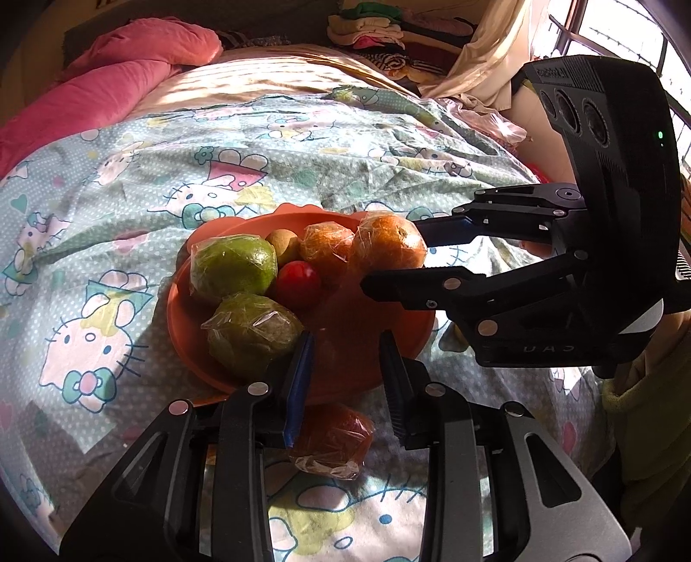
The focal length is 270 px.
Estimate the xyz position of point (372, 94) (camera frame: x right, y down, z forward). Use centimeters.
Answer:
(5.0, -33.3, 40.4)

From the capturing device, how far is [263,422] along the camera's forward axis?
67 millimetres

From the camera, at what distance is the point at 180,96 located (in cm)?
39.4

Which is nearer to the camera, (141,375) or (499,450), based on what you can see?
(499,450)

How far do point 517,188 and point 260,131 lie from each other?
0.979 feet

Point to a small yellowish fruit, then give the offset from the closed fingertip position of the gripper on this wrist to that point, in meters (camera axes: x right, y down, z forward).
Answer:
[283, 244], offset (-0.040, -0.055, 0.038)

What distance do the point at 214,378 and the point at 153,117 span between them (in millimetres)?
426

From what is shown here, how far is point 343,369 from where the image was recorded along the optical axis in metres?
0.12

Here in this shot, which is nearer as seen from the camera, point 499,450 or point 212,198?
point 499,450

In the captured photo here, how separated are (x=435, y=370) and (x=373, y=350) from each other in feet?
0.16

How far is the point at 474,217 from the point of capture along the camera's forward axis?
0.467 feet

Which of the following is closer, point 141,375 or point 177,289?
point 141,375

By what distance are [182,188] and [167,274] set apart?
88 millimetres

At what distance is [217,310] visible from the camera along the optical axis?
119mm

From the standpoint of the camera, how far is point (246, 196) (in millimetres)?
210

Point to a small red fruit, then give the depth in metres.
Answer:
[298,283], 0.148 metres

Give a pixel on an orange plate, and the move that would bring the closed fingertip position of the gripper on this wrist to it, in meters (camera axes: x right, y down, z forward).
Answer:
[346, 329], offset (0.001, -0.005, 0.016)

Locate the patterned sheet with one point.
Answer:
[130, 208]

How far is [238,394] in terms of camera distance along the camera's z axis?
0.07 metres

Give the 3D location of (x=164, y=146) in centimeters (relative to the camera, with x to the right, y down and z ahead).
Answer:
(-20.0, -14.3, 21.8)

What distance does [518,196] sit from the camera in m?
0.14
